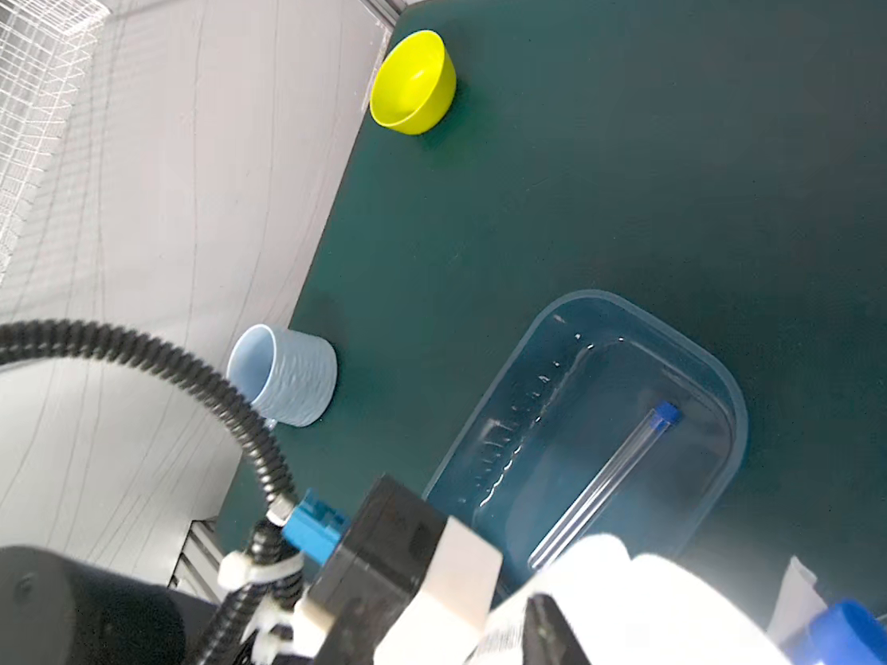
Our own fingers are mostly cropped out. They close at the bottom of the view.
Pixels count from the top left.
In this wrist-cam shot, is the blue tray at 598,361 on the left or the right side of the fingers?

Right

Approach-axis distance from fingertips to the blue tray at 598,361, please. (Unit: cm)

31.4 centimetres

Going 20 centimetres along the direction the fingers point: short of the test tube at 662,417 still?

Yes

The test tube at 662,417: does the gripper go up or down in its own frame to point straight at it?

Down

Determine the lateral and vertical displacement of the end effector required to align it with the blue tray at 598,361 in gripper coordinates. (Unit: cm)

Right: 12.8 centimetres, down: 12.9 centimetres

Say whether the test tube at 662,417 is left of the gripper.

No

